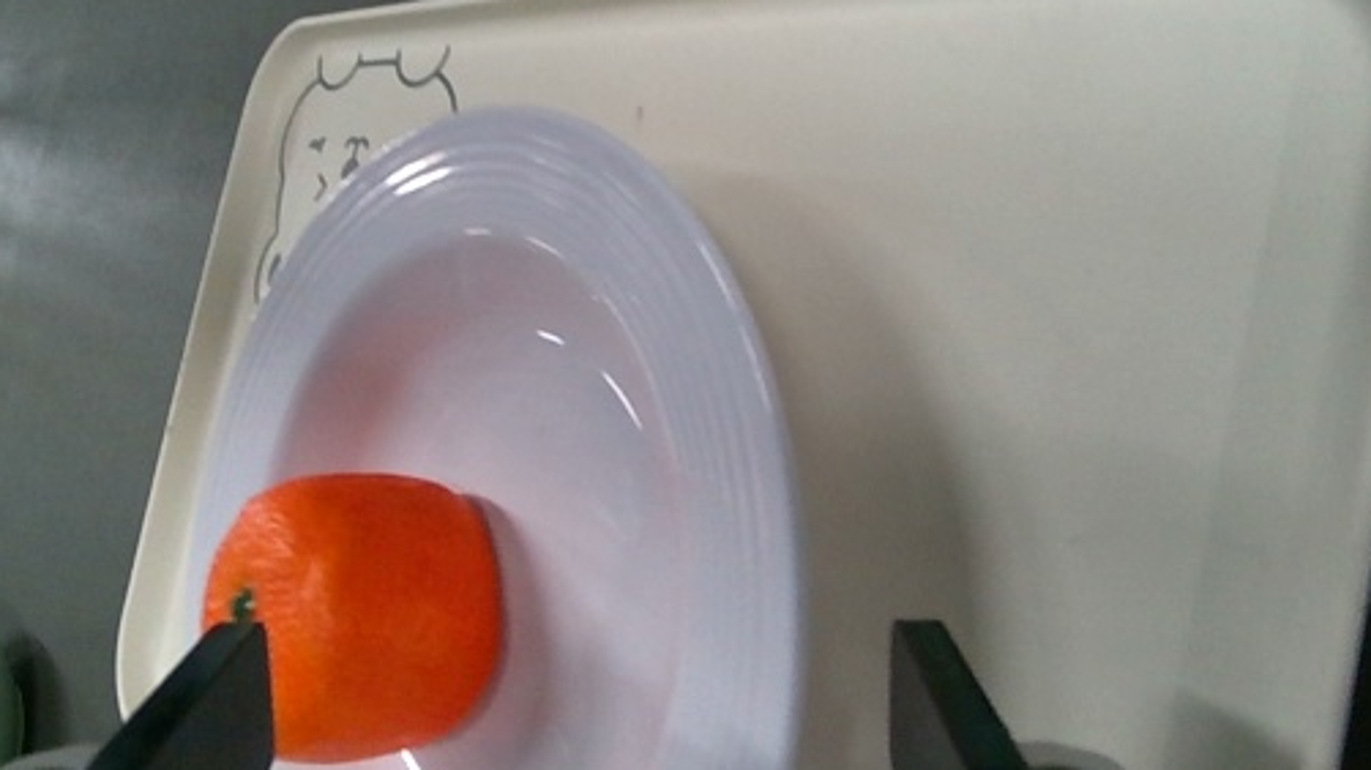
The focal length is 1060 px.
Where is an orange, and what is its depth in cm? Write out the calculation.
Location: (364, 569)
Endpoints: (203, 618), (501, 618)
Size in pixels = 501 - 203 = 298 px
Physical size: about 7.0 cm
Depth = focal length * physical size / size in pixels = 1060 * 7.0 / 298 = 24.9 cm
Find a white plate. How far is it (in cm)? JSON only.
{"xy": [503, 320], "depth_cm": 27.7}
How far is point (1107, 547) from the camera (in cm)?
17.5
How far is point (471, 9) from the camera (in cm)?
31.7
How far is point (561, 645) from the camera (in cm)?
25.2
